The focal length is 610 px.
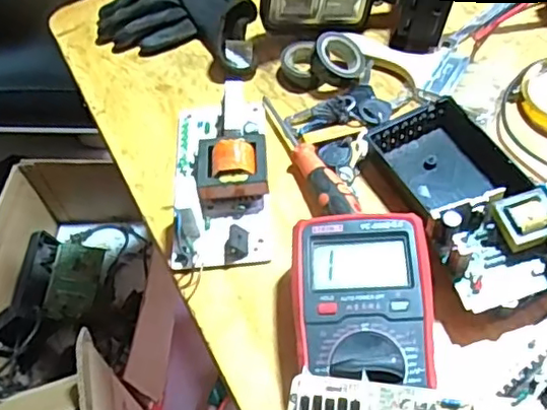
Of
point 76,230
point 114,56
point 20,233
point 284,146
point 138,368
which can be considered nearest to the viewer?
point 284,146

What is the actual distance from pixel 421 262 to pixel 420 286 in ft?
0.060

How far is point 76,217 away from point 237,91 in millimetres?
720

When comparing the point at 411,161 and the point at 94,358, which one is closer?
the point at 411,161

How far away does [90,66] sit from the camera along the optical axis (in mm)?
619

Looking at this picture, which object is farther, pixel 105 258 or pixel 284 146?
pixel 105 258

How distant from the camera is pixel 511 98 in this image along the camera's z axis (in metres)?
0.525

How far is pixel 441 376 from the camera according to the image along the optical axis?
0.380 meters

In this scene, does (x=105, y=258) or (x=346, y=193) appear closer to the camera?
(x=346, y=193)

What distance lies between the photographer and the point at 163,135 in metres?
0.559

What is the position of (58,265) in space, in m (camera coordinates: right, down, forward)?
(-0.360, 0.102, 1.055)

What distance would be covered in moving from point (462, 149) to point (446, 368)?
0.196m

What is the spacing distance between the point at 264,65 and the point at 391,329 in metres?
0.313

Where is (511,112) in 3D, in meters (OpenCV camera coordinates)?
(0.207, -0.081, 0.520)

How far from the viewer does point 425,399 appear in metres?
0.301

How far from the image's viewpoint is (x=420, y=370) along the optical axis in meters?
0.365

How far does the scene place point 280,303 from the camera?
44.8 centimetres

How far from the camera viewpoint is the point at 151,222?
0.506 meters

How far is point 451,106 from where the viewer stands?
0.506 metres

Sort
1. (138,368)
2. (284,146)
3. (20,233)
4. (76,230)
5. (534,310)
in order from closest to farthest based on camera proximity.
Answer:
(534,310) → (284,146) → (138,368) → (20,233) → (76,230)

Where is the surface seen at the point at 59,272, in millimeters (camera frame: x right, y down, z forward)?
(-358, 113, 1052)

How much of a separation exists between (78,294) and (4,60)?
0.399 meters

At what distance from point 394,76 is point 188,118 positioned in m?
0.193
